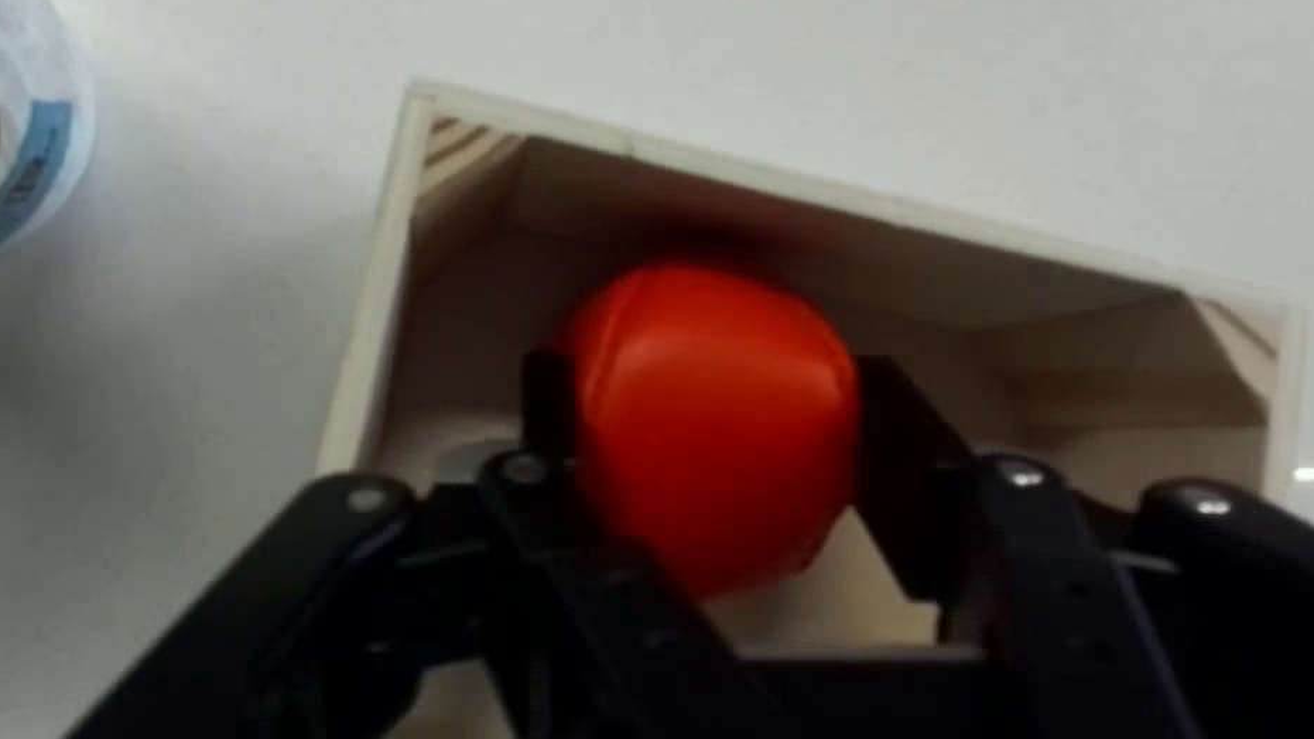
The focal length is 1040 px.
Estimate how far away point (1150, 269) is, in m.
0.149
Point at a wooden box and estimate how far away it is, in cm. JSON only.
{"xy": [1112, 363], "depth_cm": 16.6}
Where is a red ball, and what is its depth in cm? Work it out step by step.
Position in the image: (717, 377)
Endpoints: (699, 266), (737, 590)
Size in pixels = sqrt((737 - 699)^2 + (590 - 266)^2) = 326 px
Actual size: about 4.9 cm
Distance from the camera = focal length * actual size / size in pixels = 1040 * 4.9 / 326 = 15.6 cm
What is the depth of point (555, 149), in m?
0.146
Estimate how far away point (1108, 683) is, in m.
0.082
